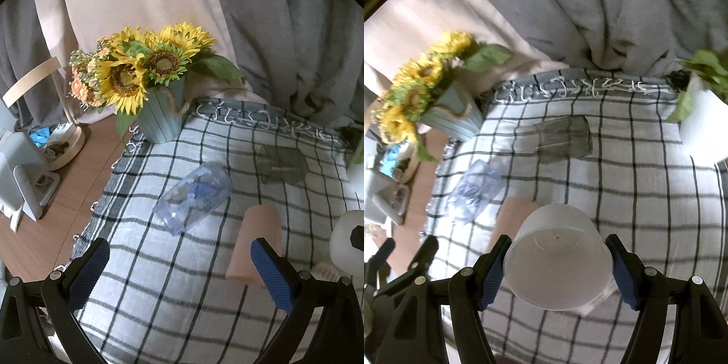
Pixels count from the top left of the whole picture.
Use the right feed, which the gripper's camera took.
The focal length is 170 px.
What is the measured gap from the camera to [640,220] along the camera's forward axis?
230 millimetres

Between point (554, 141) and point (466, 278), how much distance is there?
0.965 ft

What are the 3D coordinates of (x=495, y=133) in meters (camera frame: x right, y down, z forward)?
(-0.122, -0.116, 0.390)

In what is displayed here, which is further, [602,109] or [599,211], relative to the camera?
[602,109]

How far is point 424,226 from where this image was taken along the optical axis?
37.0 cm

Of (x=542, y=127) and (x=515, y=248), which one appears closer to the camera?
(x=515, y=248)

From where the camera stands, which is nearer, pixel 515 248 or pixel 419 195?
pixel 515 248

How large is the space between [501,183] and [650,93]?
37.0 cm

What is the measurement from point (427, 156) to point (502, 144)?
18.6 centimetres

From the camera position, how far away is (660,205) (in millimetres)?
227

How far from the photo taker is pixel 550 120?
1.162 ft

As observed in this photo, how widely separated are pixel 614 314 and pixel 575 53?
48.3 cm

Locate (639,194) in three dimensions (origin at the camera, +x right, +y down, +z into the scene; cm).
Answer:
(14.7, 1.9, 24.5)

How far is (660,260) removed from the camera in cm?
19.6

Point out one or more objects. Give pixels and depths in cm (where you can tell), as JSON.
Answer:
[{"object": "checked cloth", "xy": [639, 196], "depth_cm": 24.3}, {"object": "white cup", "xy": [558, 265]}]

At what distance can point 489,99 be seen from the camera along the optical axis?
43.0 centimetres

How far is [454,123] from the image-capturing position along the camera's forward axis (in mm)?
347

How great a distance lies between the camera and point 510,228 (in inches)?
8.91
